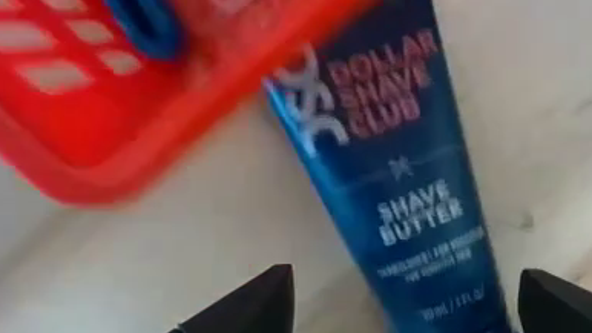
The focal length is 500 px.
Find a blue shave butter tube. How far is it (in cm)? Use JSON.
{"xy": [397, 212], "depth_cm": 10.6}
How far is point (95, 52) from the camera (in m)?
0.082
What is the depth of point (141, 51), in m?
0.096
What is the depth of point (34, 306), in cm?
11.6
